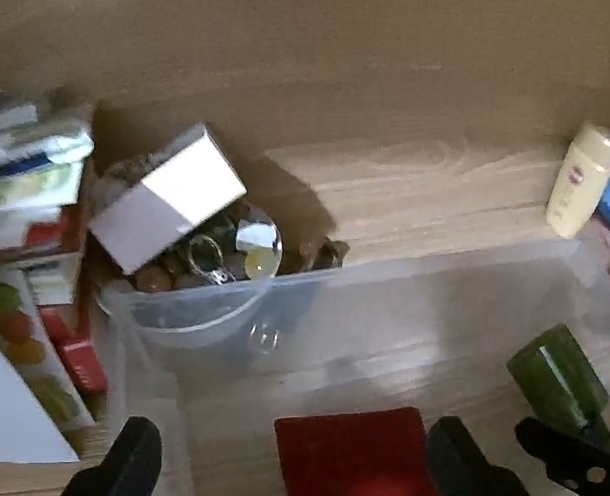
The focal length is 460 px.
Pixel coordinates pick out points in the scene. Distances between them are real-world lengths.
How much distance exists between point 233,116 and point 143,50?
0.07 meters

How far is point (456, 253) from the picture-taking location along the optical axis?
1.087 feet

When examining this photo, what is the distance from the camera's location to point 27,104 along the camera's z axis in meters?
0.17

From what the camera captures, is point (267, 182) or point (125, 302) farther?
point (267, 182)

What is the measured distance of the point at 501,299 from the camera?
299 mm

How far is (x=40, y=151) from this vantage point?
0.507ft

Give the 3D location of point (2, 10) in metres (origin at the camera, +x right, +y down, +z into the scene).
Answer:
(-0.149, -0.127, 0.170)

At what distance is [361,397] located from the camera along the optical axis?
0.24m

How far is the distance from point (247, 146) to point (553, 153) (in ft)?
0.88

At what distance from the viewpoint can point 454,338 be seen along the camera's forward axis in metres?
0.27

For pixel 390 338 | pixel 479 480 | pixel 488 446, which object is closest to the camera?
pixel 479 480

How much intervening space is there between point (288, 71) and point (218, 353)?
6.41 inches

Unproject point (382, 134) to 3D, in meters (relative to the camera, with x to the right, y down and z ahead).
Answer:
(0.052, -0.078, 0.300)

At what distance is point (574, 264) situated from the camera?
33.4 centimetres

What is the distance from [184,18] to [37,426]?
0.21 metres

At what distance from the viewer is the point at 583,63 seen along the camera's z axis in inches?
11.82

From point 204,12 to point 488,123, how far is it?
0.22 meters

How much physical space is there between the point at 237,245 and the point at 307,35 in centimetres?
12.6

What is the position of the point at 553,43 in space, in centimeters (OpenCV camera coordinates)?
(18.5, -16.0, 28.3)

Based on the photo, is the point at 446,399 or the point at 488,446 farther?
the point at 446,399

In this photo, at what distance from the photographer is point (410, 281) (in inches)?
12.10

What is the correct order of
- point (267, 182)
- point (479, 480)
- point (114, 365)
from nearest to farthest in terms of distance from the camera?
point (479, 480), point (114, 365), point (267, 182)

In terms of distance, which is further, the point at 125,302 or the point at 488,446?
the point at 488,446
